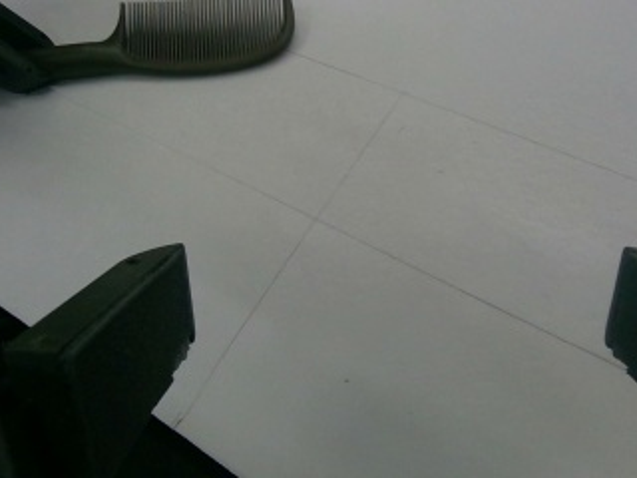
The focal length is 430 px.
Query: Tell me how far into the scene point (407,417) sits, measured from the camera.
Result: 16.9 cm
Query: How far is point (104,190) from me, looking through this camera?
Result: 23.8 cm
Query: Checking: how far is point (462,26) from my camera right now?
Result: 25.9 cm
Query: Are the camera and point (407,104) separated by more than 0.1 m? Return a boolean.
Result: True
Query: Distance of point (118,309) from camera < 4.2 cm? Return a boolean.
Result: False
